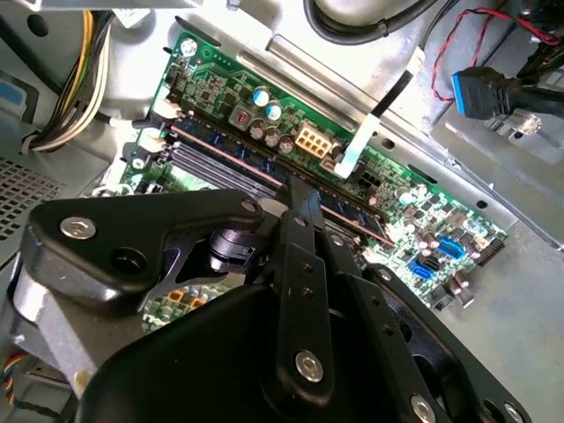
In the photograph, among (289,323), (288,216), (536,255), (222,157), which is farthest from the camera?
(536,255)

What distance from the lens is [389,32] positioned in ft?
0.57

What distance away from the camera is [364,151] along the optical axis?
206mm

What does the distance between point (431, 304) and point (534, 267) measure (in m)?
0.07

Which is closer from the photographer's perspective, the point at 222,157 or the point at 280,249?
the point at 280,249

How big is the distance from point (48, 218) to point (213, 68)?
0.447ft

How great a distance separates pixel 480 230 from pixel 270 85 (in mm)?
171

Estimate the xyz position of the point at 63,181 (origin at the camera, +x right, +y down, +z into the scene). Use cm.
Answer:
(-11.3, -1.6, 18.0)

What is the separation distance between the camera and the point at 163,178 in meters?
0.21

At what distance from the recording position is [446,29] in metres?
0.18

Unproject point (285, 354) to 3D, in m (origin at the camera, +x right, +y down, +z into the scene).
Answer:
(0.001, 0.026, 0.062)

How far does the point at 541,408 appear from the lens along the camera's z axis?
18.6 cm

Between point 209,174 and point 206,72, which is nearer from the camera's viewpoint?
point 206,72

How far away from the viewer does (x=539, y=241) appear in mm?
226

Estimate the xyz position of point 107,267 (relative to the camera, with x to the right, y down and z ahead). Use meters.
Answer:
(-0.033, 0.011, 0.065)

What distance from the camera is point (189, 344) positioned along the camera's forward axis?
0.209ft

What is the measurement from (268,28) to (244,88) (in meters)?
0.03

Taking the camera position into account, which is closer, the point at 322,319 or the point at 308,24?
the point at 322,319

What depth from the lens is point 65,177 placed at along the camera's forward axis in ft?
0.60

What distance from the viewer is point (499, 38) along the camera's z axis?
0.19 m

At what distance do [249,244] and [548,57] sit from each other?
14.7 cm

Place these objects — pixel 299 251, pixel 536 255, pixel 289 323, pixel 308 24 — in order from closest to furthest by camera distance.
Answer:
1. pixel 289 323
2. pixel 299 251
3. pixel 308 24
4. pixel 536 255

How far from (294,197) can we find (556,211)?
0.311 ft
